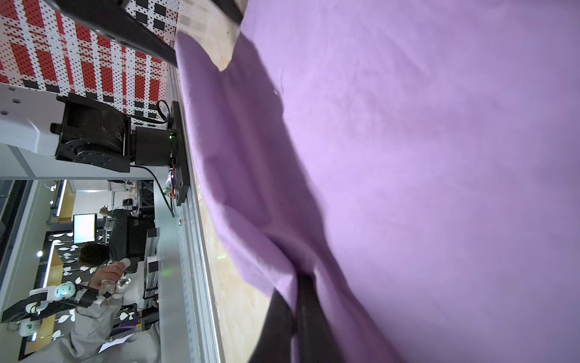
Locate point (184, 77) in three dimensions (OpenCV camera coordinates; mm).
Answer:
(-61, -54, 116)

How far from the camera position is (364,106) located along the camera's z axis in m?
0.06

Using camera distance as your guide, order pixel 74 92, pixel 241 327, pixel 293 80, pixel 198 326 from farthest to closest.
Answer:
pixel 74 92
pixel 198 326
pixel 241 327
pixel 293 80

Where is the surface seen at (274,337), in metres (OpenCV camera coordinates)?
(-0.005, 0.045, 0.062)

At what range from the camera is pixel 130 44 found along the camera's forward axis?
132mm

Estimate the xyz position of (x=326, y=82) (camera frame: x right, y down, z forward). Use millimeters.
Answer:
(13, -33, 73)

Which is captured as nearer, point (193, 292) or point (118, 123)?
point (193, 292)

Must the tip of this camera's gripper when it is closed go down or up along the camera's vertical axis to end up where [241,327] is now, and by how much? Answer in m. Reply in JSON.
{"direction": "down", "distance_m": 0.059}

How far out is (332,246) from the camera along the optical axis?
8.5 cm

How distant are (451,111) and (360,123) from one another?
0.072ft

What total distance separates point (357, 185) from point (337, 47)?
0.144ft

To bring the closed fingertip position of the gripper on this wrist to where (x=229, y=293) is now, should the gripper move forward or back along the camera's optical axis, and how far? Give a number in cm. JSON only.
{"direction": "forward", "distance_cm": 8.7}

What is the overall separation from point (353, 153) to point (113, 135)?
1.185 ft

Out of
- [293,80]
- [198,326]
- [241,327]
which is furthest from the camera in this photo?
[198,326]

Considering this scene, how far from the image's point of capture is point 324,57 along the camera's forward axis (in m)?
0.07

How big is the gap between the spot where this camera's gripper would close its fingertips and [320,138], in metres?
0.07

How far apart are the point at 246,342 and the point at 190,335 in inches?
6.72

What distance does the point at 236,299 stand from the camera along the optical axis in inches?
6.73

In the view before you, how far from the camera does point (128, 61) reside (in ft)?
1.72

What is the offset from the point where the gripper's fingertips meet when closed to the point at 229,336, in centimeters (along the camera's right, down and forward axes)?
(-5.5, 8.0, 8.6)

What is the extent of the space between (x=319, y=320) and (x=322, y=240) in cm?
2.9

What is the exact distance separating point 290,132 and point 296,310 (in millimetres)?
67

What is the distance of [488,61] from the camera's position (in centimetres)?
4.4

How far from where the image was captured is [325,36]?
7.3cm

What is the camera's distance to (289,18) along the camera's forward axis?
0.09 metres

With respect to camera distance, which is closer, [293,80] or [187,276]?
[293,80]
